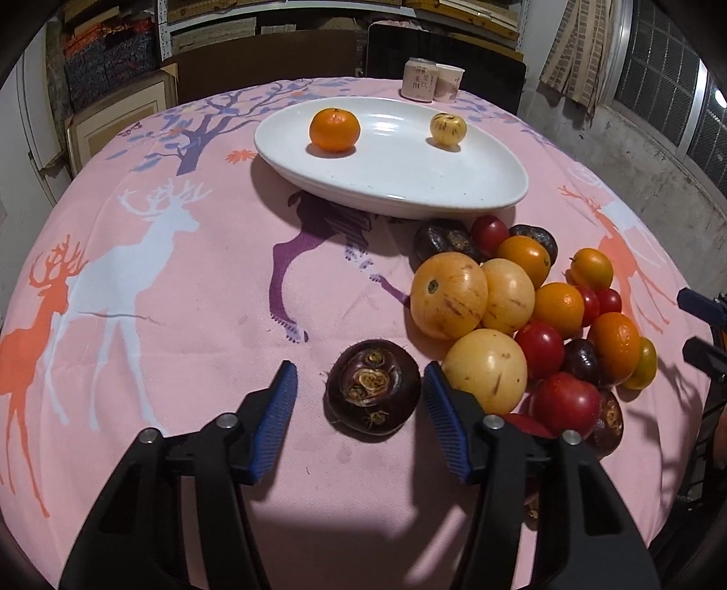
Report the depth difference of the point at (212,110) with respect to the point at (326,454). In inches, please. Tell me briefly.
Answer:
Looks like 10.1 inches.
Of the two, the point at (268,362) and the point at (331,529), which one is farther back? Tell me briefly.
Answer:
The point at (268,362), by depth.
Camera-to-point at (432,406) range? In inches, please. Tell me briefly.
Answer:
Its depth is about 3.9 inches.
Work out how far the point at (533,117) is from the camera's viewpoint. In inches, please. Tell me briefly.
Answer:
That's 47.5 inches.
